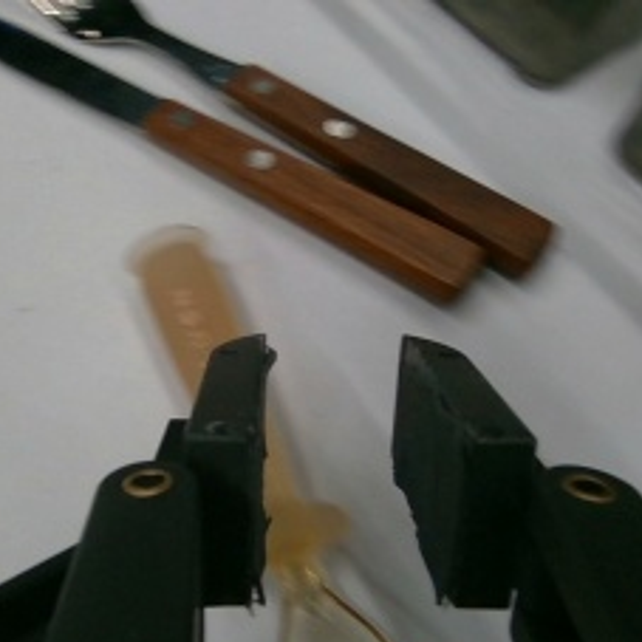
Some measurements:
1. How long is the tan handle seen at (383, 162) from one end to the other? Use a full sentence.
Taking its longest dimension, the tan handle seen at (383, 162) measures about 94 mm.
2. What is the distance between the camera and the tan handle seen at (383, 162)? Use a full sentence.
As far as I can tell, the tan handle seen at (383, 162) is 156 mm from the camera.
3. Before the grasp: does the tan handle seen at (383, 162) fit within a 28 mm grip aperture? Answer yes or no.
yes
